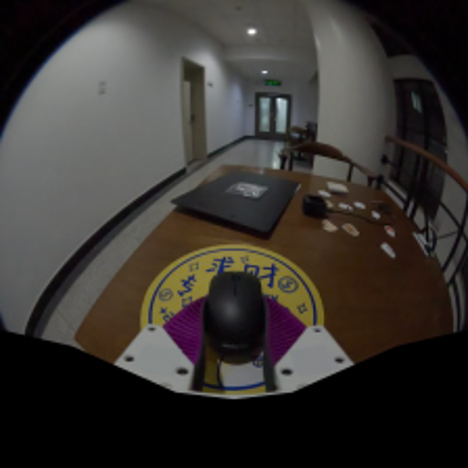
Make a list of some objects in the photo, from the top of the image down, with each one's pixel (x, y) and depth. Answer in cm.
- wooden chair: [312, 149], 114.4 cm
- black laptop: [253, 201], 39.9 cm
- small paper sticker: [326, 224], 34.9 cm
- small paper sticker: [349, 228], 33.6 cm
- round yellow mouse pad: [184, 281], 23.2 cm

